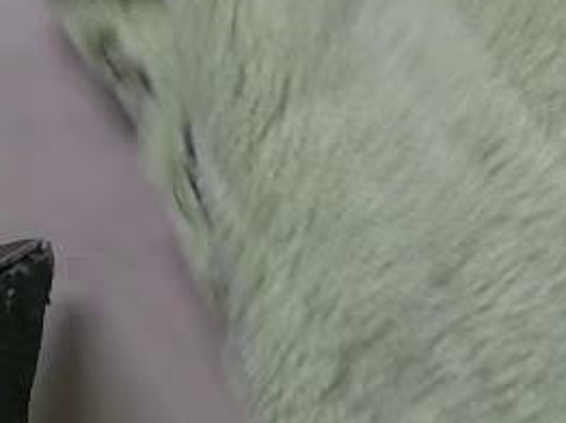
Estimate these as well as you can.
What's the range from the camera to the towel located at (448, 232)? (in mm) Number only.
93
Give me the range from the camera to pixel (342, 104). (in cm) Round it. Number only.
9
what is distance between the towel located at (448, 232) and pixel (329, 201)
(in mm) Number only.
14
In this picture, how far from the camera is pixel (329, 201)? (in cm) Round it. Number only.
9
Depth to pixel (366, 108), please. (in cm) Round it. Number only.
9
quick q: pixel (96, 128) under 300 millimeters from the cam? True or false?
True
